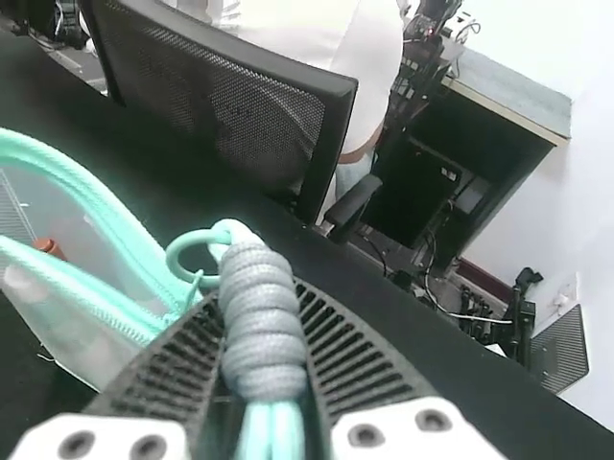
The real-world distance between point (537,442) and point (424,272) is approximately 148.4 centimetres.
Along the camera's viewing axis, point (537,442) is 38.8 centimetres out.
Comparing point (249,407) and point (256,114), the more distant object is point (256,114).
